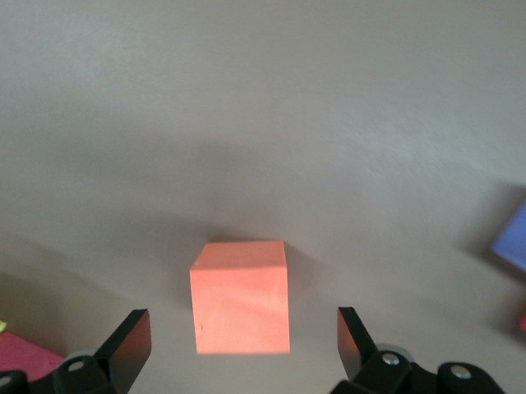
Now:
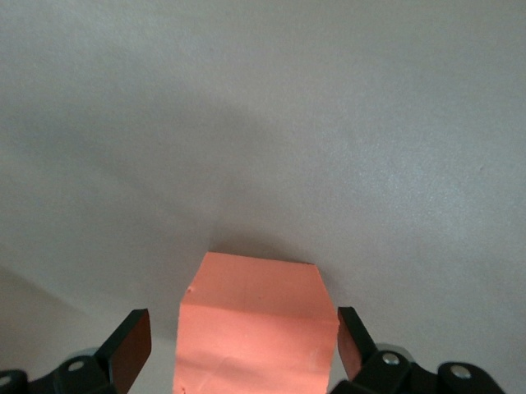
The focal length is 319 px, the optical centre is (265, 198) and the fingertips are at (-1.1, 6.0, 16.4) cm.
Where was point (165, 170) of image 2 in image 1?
[169, 188]
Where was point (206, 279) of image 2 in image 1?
[207, 257]
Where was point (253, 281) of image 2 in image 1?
[238, 254]
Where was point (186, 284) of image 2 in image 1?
[192, 261]
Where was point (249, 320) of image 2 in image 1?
[234, 274]
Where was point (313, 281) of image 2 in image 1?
[278, 249]
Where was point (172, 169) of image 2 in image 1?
[173, 187]
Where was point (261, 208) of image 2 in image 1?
[241, 207]
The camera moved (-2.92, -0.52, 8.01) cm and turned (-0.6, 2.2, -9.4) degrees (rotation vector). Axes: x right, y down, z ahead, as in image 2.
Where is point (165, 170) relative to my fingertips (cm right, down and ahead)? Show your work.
In image 1: (169, 188)
Lens distortion: small
Without the rotation = (169, 188) rotated by (0.6, -2.2, 9.4) degrees = (159, 168)
Parallax in x = 159 − 165 = -6 px, too small to triangulate
Estimated depth ≈ 17.0 cm
Right of the camera = (x − centre x) × depth ÷ focal length = (165 − 265) × 17.0 ÷ 319 = -5.3 cm
Down from the camera = (y − centre y) × depth ÷ focal length = (170 − 198) × 17.0 ÷ 319 = -1.5 cm
From the fingertips = (right, down, depth) − fingertips = (-5.3, -1.5, 17.0) − (-1.1, 6.0, 16.4) = (-4.2, -7.5, 0.6) cm
Would closing now pinch that exact spot? no
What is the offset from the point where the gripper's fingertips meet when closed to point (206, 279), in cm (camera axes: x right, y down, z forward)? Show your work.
In image 1: (207, 257)
Lens distortion: small
Without the rotation = (207, 257) rotated by (0.6, -2.2, 9.4) degrees = (186, 243)
Parallax in y = 243 − 279 = -36 px
Pixels from centre = 243 − 198 = 45 px
Depth = (focal length × move down − pixels from centre × move ahead) ÷ parallax = (319 × (-0.52) − 45 × 8.01) ÷ (-36) = (-165.88 − 360.45) ÷ (-36) = -526.33 ÷ (-36) = 14.6 cm
Right of the camera = (x − centre x) × depth ÷ focal length = (206 − 265) × 14.6 ÷ 319 = -2.7 cm
Down from the camera = (y − centre y) × depth ÷ focal length = (279 − 198) × 14.6 ÷ 319 = 3.7 cm
From the fingertips = (right, down, depth) − fingertips = (-2.7, 3.7, 14.6) − (-1.1, 6.0, 16.4) = (-1.6, -2.3, -1.8) cm
Would closing now pinch that exact spot? no
